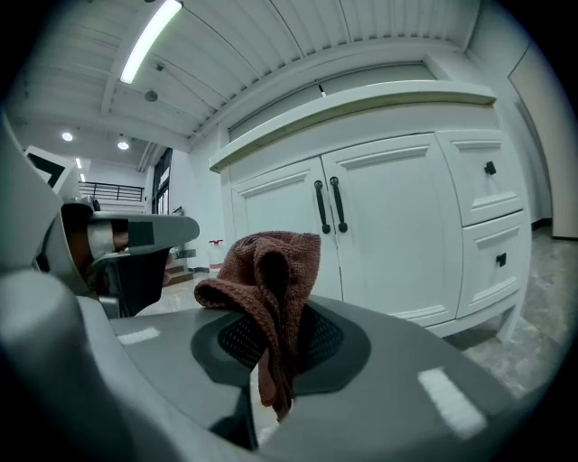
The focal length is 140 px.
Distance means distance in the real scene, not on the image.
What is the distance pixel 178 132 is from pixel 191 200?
1.581 meters

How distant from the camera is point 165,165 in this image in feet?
11.590

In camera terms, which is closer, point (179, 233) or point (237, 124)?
point (179, 233)

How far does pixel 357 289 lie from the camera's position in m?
0.271

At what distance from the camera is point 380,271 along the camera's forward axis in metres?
0.252

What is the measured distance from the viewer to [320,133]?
30.0 cm

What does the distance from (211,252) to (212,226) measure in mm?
749

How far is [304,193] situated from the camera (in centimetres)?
32.7

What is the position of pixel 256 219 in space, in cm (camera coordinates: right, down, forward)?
(-9.1, -1.9, 38.4)

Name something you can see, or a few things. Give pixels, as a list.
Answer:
- reddish-brown cloth (269, 272)

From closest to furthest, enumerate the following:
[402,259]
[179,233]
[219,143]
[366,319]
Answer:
[366,319] → [179,233] → [402,259] → [219,143]

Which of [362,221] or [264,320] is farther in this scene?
[362,221]

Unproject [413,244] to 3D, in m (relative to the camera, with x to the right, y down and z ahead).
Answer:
(0.260, 0.037, 0.224)

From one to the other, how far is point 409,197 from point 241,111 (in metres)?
2.695

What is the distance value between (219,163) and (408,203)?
1.803 feet

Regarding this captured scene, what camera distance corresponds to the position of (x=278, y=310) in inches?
3.09

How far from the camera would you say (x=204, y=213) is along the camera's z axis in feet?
6.998

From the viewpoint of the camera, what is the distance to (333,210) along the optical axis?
0.294m
